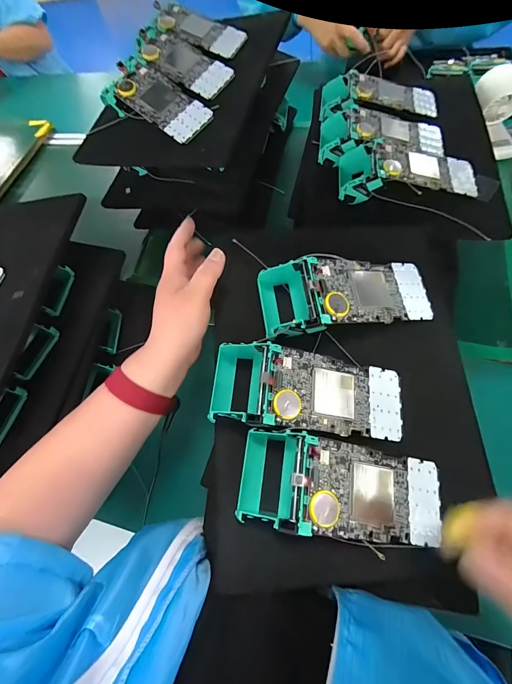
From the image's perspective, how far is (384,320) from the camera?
1.047 ft

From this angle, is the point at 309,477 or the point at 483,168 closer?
the point at 309,477

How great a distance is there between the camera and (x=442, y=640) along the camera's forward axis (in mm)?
270

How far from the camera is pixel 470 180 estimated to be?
42.1 cm

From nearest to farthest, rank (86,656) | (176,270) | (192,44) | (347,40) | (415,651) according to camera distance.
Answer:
(86,656) < (415,651) < (176,270) < (192,44) < (347,40)

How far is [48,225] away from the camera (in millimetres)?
387

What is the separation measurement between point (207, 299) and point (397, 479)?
8.97 inches

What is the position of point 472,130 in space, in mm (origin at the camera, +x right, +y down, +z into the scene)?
(316, -309, 477)

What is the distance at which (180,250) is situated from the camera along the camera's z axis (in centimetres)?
33.6

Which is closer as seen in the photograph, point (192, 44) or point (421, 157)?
point (421, 157)

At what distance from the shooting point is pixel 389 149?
1.382 feet

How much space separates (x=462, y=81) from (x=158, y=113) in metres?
0.487

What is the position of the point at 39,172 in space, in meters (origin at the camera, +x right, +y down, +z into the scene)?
(-0.533, -0.417, 0.803)

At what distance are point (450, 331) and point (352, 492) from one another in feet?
0.645

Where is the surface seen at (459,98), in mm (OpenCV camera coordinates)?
(316, -379, 508)

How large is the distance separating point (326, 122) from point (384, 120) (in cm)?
8.2

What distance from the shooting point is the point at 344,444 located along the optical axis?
0.876 feet

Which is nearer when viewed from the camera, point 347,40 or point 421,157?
point 421,157

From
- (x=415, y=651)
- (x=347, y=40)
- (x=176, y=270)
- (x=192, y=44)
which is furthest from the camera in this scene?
(x=347, y=40)

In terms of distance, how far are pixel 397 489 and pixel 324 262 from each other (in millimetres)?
211

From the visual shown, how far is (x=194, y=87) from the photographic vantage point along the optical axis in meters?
0.462

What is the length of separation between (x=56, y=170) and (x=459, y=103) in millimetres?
887

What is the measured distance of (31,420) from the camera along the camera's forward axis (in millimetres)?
392
